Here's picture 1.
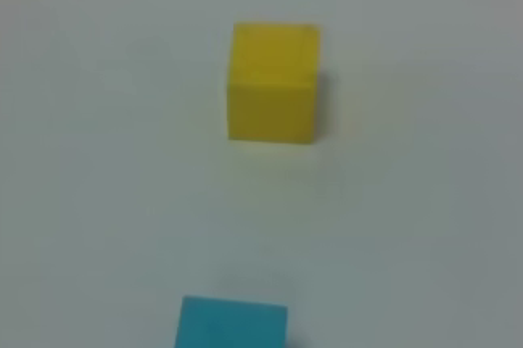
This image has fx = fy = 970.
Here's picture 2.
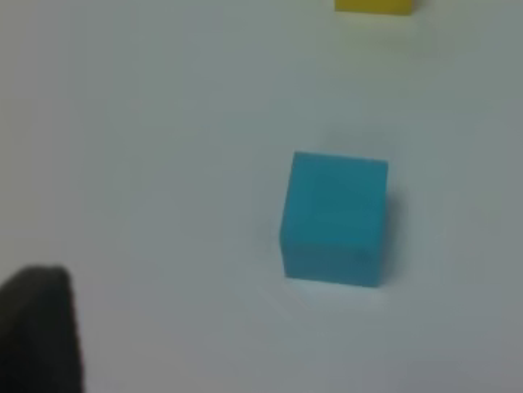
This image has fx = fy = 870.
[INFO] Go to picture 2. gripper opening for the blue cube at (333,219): 1.6 inches
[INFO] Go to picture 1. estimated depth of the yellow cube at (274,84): 16.9 inches
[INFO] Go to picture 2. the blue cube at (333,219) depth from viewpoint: 13.4 inches
